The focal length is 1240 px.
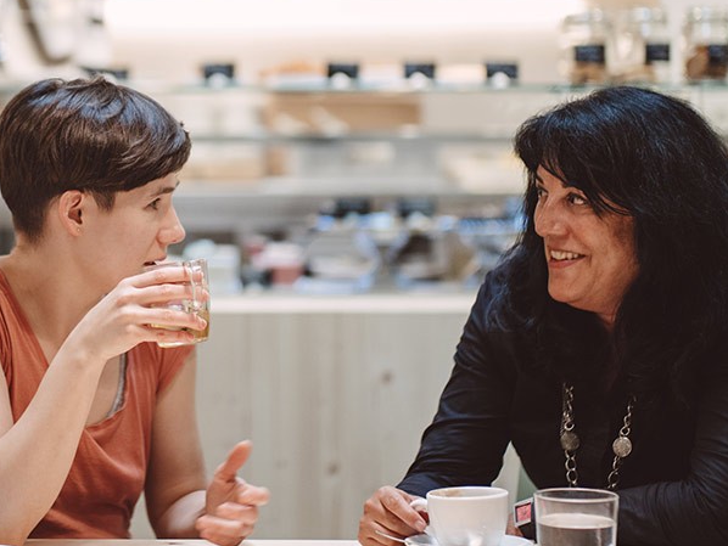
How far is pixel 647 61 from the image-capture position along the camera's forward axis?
9.59 ft

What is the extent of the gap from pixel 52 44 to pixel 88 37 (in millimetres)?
109

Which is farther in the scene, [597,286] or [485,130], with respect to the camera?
[485,130]

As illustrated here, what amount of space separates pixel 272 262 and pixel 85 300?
1.53m

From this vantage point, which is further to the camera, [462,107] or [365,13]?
[365,13]

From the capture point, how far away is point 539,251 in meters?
1.93

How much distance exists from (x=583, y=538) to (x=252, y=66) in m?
4.10

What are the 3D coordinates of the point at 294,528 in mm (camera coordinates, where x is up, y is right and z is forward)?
(-573, -157, 2771)

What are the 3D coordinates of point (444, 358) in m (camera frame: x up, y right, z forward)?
(-0.19, 0.18, 2.79)

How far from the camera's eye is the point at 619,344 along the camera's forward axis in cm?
179

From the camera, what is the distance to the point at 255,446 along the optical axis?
2.78 meters

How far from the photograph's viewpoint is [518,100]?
3.12 metres

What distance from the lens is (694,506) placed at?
5.07ft

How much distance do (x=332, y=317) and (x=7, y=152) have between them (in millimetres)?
1191

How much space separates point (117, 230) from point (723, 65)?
176 centimetres

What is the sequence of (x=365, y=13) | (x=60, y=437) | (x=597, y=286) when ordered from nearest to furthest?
(x=60, y=437) → (x=597, y=286) → (x=365, y=13)

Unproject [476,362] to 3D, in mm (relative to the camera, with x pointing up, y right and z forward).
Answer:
(-135, 169, 1862)

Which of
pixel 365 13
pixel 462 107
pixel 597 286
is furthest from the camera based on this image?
pixel 365 13

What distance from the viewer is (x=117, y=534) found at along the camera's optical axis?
1.78 meters

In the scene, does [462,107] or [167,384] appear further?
[462,107]

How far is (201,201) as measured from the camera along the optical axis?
4.61 m

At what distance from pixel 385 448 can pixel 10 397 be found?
1243 millimetres

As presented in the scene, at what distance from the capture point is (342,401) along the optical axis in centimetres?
278
